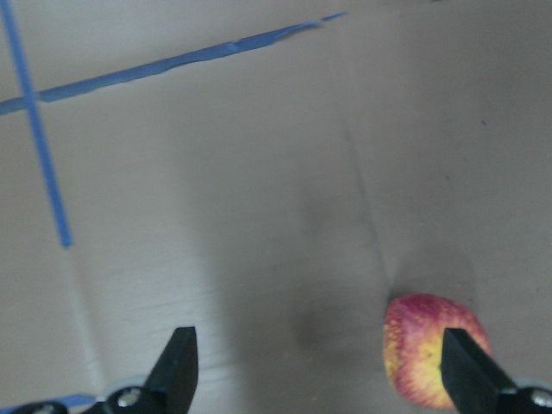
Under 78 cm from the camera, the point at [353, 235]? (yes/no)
Yes

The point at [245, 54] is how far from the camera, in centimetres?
31.9 cm

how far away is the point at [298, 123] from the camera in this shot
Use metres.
0.317 m

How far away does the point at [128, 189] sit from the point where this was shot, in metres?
0.322 m

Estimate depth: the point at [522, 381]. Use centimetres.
30.5 cm

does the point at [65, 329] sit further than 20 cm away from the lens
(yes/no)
Yes

